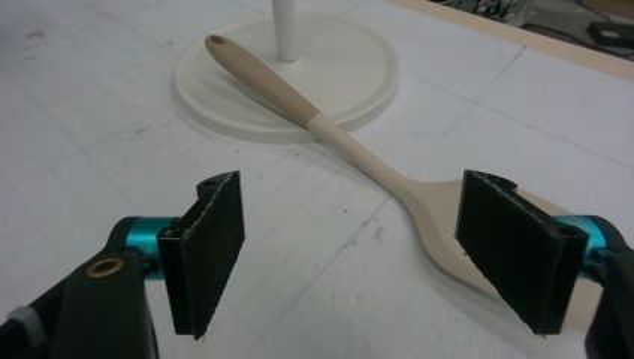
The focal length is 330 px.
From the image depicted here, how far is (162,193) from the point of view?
21.6 centimetres

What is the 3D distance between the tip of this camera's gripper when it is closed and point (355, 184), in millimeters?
110

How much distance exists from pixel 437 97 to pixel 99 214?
10.74 inches

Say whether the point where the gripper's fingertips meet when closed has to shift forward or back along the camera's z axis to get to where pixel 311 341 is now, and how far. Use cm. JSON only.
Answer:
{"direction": "forward", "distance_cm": 4.4}

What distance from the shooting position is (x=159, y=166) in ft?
0.758

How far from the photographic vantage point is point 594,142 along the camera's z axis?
0.248 m

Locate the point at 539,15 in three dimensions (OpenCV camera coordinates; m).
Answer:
(1.223, -0.898, 1.773)

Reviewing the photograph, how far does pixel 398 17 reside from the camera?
1.274ft

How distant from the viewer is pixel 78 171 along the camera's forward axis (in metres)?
0.228

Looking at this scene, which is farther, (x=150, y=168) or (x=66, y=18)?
(x=66, y=18)

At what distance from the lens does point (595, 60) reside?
1.072 ft

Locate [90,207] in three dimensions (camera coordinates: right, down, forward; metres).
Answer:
(-0.146, 0.018, 0.209)

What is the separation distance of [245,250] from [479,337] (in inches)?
5.10

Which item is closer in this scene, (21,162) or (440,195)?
(440,195)

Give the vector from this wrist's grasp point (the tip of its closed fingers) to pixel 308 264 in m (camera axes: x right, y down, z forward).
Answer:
(-0.013, 0.041, 0.071)

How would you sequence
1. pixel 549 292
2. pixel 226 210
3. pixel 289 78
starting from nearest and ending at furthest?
1. pixel 549 292
2. pixel 226 210
3. pixel 289 78

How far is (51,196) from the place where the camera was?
214 mm

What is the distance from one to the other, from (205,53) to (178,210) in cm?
17.7

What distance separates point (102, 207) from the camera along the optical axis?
0.209 m

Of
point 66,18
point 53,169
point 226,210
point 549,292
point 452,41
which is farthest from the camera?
point 66,18

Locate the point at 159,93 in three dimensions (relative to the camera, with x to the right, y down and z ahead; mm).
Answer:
(-140, -76, 289)

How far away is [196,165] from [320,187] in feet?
0.298

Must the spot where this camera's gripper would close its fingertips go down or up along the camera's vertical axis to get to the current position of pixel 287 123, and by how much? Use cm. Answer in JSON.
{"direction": "up", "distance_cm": 4.8}

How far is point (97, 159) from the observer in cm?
23.6

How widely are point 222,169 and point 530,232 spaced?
7.64 inches

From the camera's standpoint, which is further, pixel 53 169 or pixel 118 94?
pixel 118 94

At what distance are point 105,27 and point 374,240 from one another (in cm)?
39.4
